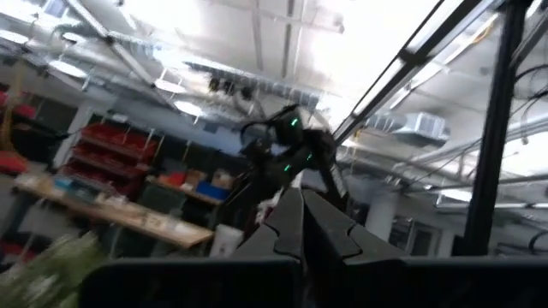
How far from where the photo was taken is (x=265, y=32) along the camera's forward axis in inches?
125.41

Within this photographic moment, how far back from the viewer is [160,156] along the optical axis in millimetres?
4796

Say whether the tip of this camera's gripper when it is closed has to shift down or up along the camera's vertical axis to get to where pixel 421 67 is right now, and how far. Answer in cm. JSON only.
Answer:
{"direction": "up", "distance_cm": 60.3}

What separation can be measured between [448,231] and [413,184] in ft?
3.297

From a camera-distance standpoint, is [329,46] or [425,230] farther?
[425,230]

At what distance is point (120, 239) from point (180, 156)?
103.00 inches

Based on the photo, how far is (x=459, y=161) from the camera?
4277 mm

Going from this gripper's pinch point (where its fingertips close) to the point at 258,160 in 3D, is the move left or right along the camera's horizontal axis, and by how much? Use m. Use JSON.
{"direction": "left", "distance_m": 0.044}

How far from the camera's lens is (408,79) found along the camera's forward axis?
1970 mm

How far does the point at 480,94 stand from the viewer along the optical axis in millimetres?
2879

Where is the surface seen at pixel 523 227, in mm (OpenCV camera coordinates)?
(3957, 1124, 4381)

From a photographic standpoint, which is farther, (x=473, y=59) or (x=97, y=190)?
(x=473, y=59)

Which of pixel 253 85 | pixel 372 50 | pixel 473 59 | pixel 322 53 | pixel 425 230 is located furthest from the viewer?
pixel 425 230

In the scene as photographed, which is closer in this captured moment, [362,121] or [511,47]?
[511,47]

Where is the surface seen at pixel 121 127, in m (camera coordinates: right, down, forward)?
(-2.660, -0.498, 4.737)

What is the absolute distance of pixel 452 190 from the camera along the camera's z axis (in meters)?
4.795

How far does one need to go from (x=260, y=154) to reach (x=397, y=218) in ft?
16.184

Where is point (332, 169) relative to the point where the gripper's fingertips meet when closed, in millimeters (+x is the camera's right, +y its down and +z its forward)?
(122, 11, 536)

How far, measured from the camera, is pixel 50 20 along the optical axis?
3.728 m

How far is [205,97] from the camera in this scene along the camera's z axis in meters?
4.447

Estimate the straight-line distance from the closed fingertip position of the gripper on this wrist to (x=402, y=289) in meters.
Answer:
0.073

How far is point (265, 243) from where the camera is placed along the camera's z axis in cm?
6.4

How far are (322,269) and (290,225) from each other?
0.049 ft

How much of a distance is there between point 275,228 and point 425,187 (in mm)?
5387

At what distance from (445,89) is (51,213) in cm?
457.6

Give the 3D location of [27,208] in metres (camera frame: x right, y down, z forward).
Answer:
(-2.312, 0.480, 2.556)

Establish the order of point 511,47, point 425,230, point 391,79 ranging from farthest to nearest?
point 425,230 > point 391,79 > point 511,47
